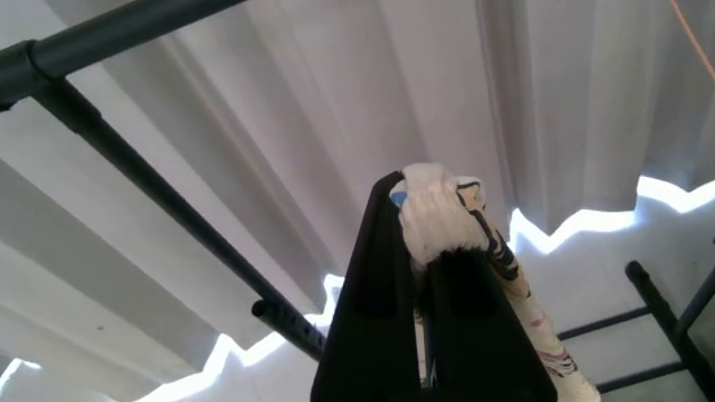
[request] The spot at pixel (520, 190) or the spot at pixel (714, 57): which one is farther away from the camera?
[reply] the spot at pixel (520, 190)
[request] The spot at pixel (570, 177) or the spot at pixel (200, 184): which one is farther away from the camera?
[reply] the spot at pixel (570, 177)
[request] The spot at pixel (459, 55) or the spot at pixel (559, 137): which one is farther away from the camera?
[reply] the spot at pixel (559, 137)
